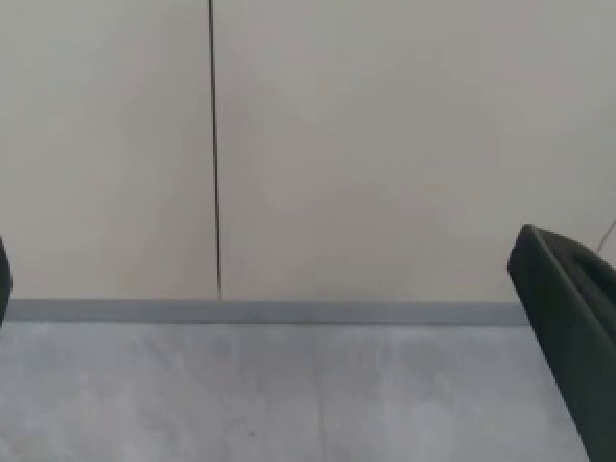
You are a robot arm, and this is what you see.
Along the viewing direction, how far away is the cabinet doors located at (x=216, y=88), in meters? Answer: 0.580
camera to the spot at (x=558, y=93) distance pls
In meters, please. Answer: 0.622
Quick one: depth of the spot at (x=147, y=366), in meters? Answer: 0.805
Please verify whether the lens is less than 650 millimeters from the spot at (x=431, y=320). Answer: No
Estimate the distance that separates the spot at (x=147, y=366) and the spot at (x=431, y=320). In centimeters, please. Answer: 36.6
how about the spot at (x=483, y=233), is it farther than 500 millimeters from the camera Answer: Yes
